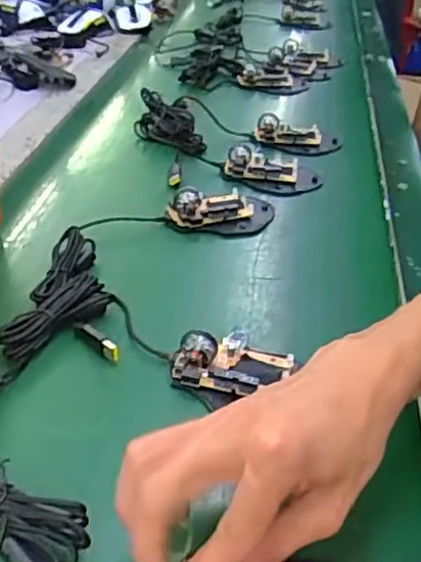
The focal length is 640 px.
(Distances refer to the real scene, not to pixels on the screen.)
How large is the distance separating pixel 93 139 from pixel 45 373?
417 mm

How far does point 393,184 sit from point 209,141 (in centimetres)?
21.4

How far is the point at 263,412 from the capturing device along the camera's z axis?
0.995 feet

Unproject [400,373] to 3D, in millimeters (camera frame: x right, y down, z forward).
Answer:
(99, 48, 333)

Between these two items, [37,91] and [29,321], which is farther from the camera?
[37,91]

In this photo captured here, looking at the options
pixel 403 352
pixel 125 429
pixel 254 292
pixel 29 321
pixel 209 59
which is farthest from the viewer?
pixel 209 59

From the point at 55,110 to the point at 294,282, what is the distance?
1.599 feet

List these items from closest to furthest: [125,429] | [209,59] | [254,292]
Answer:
1. [125,429]
2. [254,292]
3. [209,59]

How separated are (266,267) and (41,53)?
0.64 metres

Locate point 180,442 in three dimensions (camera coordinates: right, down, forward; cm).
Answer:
(-1.4, 7.8, 30.3)

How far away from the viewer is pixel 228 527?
287mm

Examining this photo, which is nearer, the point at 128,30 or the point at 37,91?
the point at 37,91

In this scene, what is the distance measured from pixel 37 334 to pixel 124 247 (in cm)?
15.1

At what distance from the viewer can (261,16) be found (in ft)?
4.12

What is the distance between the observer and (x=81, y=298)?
0.49m

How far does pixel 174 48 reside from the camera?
1.05 m

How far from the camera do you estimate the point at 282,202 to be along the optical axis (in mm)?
665

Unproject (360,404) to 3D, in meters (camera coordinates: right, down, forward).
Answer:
(0.074, 0.061, 0.313)

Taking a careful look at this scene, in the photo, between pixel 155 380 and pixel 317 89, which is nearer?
pixel 155 380

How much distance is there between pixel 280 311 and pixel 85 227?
19.8 centimetres

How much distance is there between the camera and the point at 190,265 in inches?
22.41

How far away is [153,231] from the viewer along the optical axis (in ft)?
1.98

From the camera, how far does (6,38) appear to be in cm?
103.5
